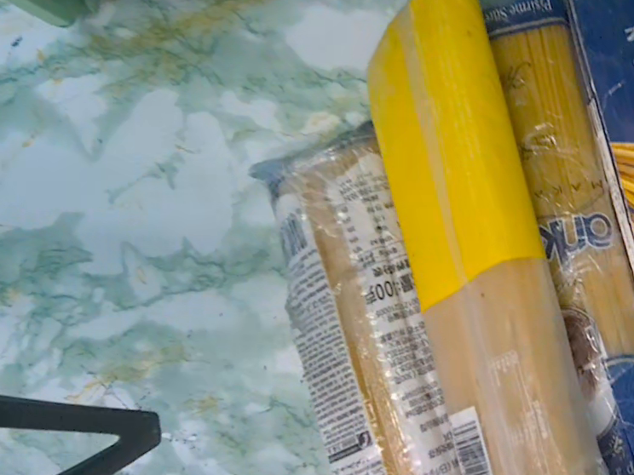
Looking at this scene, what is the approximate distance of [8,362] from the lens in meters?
0.43

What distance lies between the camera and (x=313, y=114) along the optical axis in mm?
360

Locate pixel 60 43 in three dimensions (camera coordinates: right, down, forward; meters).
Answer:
(-0.145, -0.114, 0.458)

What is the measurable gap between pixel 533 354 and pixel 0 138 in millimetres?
377

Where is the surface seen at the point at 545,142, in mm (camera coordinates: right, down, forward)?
(103, -42, 253)

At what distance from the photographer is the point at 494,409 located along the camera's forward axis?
0.732ft

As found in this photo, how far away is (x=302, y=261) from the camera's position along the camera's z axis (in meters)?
0.31

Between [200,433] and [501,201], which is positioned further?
[200,433]

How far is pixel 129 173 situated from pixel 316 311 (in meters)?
0.17

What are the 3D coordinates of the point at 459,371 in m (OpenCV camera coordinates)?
(0.060, 0.055, 0.247)

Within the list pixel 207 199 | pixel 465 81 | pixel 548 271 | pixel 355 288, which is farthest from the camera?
pixel 207 199

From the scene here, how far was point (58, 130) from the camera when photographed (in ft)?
1.46

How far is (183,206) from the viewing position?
0.39 metres

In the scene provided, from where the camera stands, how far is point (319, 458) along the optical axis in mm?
324

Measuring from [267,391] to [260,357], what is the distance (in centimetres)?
1.7

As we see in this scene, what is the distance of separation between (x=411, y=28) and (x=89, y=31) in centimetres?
24.2

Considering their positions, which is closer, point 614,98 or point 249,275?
point 614,98

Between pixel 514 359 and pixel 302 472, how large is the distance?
15.6 centimetres

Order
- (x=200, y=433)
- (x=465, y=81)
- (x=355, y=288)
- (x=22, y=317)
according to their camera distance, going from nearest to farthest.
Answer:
1. (x=465, y=81)
2. (x=355, y=288)
3. (x=200, y=433)
4. (x=22, y=317)

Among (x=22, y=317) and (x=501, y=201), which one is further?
(x=22, y=317)

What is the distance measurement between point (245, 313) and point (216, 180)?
77 millimetres

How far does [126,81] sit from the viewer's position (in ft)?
1.41

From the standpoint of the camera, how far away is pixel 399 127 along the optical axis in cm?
28.6
